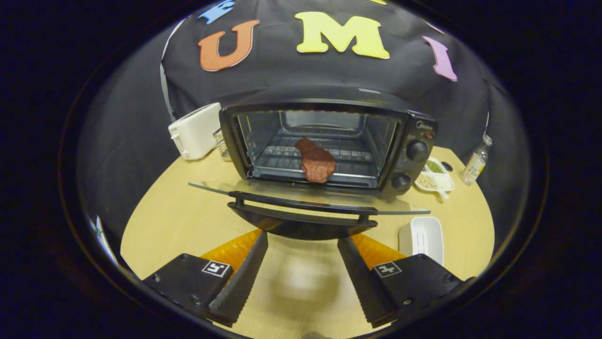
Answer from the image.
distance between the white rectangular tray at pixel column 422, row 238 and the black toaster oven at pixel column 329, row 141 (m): 0.35
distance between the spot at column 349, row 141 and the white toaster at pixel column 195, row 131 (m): 0.48
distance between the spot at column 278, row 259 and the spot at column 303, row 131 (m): 0.38
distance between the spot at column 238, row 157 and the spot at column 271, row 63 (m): 0.48
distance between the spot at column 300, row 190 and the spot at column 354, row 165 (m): 0.13
